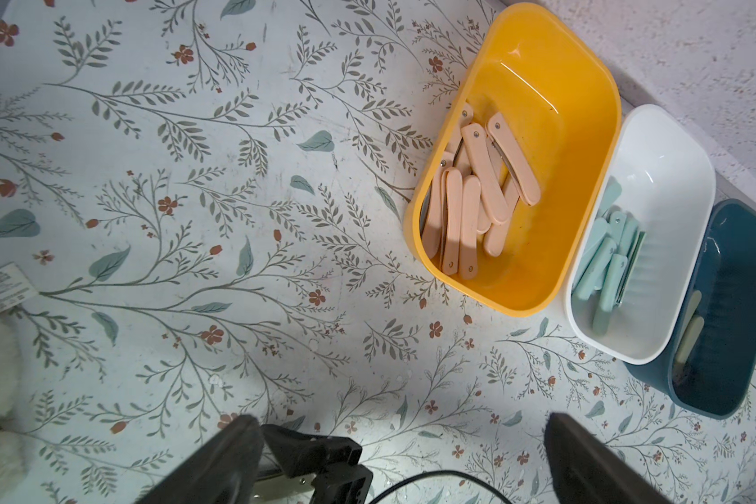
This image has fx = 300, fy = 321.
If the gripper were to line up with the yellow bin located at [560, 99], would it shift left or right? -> The answer is right.
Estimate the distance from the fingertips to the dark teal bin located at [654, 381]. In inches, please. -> The gap is 16.0 in.
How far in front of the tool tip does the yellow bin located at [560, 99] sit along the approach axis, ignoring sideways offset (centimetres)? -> About 31.0 cm, forward only.
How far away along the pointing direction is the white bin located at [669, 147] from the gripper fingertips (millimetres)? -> Close to 306 mm.
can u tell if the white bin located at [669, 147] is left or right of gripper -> Right for the white bin located at [669, 147].
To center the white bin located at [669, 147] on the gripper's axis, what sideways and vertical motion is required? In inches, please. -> The gripper should go 11.9 in right and 1.5 in up.
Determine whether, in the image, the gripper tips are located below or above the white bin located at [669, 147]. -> The gripper tips appear below the white bin located at [669, 147] in the image.
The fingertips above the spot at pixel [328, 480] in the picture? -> Yes.
